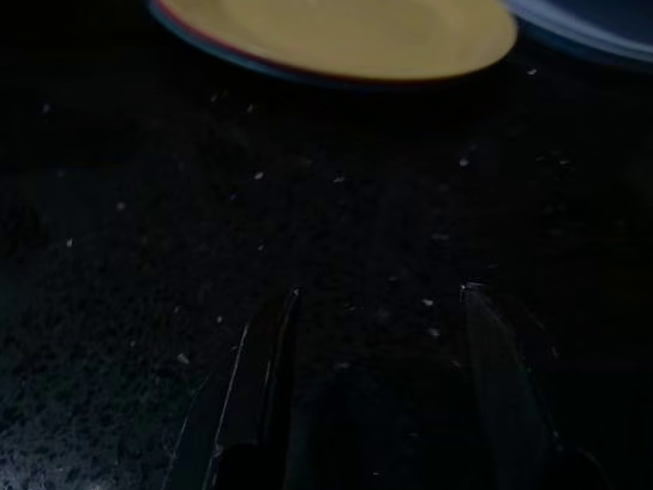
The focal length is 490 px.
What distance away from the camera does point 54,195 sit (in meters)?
0.172

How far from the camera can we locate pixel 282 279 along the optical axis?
145 mm

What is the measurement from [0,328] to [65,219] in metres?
0.043

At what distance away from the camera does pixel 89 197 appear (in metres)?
0.174

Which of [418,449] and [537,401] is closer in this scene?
[537,401]

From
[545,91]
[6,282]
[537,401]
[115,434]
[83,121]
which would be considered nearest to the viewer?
[537,401]

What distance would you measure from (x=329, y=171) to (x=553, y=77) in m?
0.204

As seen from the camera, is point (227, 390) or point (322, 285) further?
point (322, 285)

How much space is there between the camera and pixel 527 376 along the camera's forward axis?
0.236 ft

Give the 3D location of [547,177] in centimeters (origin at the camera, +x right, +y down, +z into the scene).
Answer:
(10.7, -3.3, 22.8)

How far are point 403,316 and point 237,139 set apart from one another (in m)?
0.110

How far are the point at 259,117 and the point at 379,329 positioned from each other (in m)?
0.125

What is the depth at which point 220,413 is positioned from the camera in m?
0.068

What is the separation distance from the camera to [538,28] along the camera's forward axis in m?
0.346

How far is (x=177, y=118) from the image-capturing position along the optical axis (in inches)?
8.34

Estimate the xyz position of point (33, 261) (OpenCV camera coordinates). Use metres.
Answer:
(-0.091, 0.005, 0.153)

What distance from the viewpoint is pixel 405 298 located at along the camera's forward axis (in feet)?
0.487

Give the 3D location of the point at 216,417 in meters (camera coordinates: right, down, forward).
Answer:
(-0.015, 0.023, 0.067)

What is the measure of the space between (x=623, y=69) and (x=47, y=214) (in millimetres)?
381

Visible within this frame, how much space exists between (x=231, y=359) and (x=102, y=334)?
79 mm

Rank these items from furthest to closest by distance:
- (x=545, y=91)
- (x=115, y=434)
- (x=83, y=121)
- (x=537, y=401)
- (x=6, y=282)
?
(x=545, y=91) > (x=83, y=121) > (x=6, y=282) > (x=115, y=434) > (x=537, y=401)

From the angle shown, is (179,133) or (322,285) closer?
(322,285)

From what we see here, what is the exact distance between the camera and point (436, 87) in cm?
23.4
